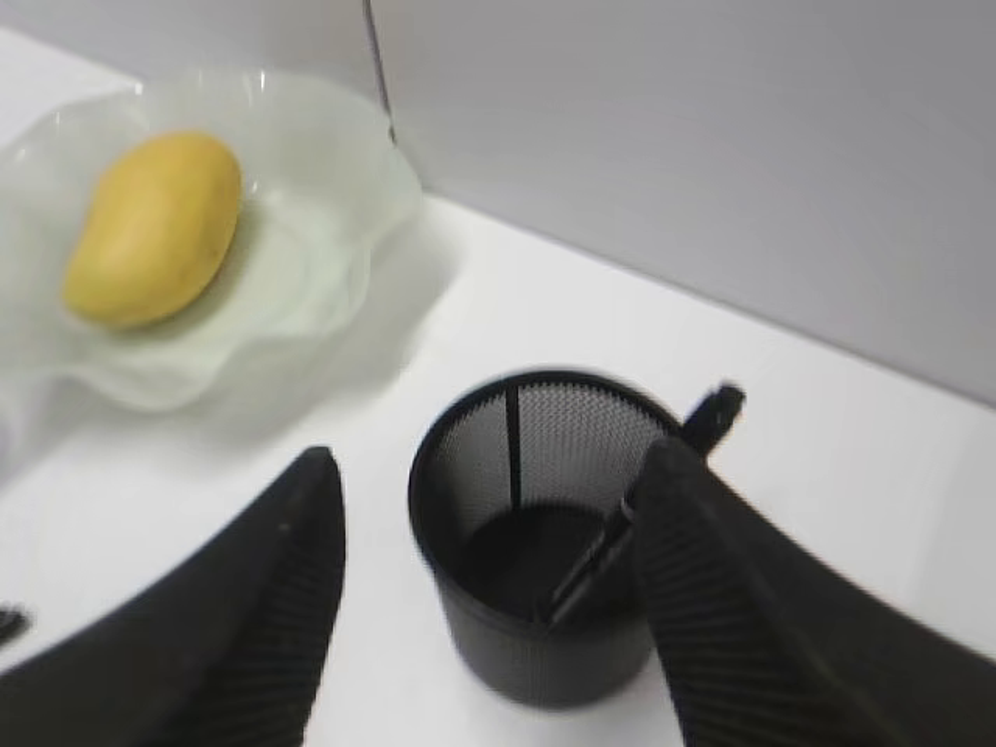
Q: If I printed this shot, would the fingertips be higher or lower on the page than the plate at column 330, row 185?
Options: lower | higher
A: lower
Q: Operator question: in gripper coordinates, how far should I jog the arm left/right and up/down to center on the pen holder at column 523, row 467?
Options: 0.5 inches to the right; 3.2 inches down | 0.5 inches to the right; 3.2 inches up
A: 0.5 inches to the right; 3.2 inches down
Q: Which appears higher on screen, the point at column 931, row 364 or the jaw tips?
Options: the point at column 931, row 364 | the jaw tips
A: the point at column 931, row 364
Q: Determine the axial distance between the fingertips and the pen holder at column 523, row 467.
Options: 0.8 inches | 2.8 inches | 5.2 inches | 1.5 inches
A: 5.2 inches
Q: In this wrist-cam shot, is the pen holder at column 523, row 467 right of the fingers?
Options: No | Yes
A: Yes
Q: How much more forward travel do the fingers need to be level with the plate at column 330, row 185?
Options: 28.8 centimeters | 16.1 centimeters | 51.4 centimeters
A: 28.8 centimeters
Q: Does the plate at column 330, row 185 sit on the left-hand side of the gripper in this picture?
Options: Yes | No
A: Yes
